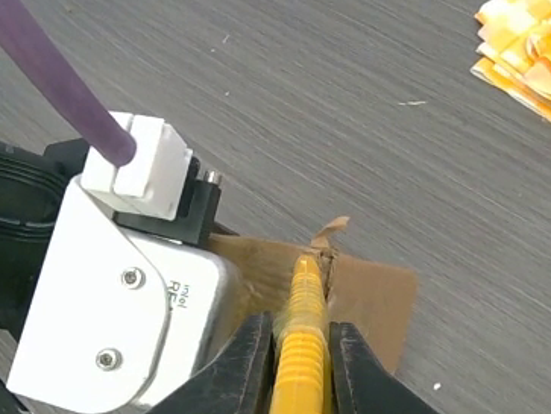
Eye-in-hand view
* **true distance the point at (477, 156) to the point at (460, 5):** 172mm
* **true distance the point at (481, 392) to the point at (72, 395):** 300mm
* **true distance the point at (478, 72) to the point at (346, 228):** 186mm
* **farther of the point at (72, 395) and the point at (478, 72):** the point at (478, 72)
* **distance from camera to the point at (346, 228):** 444mm
